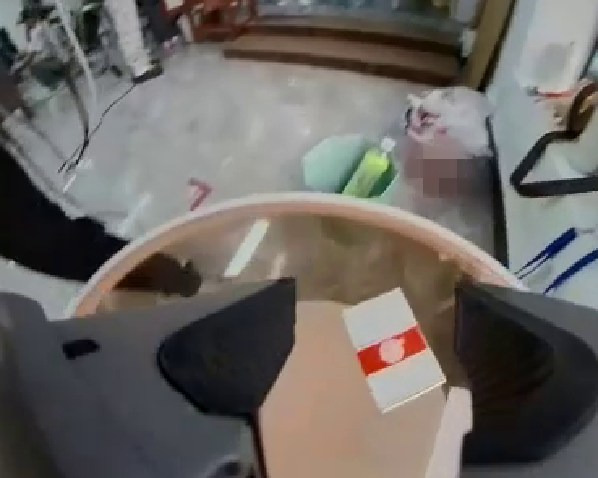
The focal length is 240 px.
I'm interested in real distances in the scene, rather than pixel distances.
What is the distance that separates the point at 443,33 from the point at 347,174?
1577mm

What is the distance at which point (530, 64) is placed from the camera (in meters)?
0.419

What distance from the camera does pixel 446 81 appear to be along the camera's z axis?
1027 mm

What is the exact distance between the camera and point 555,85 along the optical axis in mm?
388

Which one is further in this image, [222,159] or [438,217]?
[222,159]

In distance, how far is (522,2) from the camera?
14.02 inches

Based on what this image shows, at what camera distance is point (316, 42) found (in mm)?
1356

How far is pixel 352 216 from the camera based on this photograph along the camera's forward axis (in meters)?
0.296

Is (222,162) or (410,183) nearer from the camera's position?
(410,183)

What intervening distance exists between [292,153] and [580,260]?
0.977 m

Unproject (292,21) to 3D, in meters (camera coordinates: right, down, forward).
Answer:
(-0.160, -1.637, 1.441)

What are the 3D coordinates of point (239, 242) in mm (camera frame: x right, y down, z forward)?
(-79, 6, 341)

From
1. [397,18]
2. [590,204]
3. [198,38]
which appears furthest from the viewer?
[198,38]

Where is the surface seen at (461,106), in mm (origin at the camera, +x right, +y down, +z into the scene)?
(446, -358, 507)

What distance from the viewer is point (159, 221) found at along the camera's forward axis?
3.069ft

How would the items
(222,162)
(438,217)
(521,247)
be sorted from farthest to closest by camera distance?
1. (222,162)
2. (438,217)
3. (521,247)

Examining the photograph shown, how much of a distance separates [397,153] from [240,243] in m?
0.802

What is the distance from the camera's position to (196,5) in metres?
1.443

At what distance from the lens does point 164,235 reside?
0.315m

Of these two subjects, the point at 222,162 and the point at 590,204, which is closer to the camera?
the point at 590,204

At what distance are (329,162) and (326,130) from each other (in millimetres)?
488

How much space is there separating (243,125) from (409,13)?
154.2 centimetres

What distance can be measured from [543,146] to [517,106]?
29.1 centimetres
